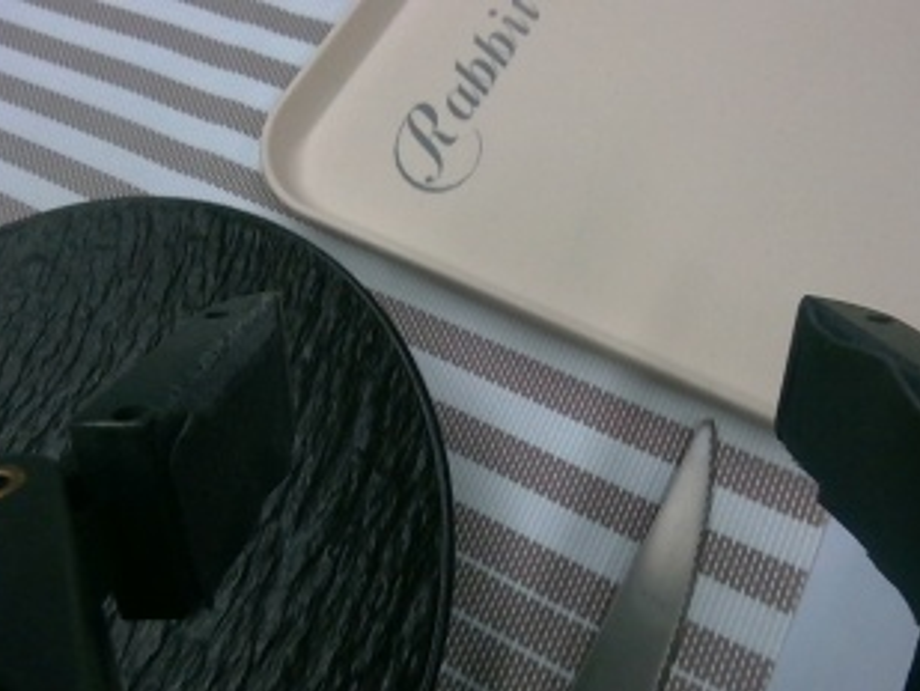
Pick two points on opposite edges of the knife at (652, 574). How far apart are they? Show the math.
Actual size ≈ 1.5 cm
Endpoints: (633, 565), (689, 592)
Apparent size = sqrt((689 - 633)^2 + (592 - 565)^2) = 62 px
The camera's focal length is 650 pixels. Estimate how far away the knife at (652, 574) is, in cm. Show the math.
Depth = focal length * actual size / apparent size = 650 * 1.5 / 62 = 15.7 cm
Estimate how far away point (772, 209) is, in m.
0.19
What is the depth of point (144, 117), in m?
0.24
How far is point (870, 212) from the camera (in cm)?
19.0
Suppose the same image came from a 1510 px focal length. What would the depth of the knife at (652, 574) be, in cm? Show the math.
Depth = focal length * actual size / apparent size = 1510 * 1.5 / 62 = 36.5 cm
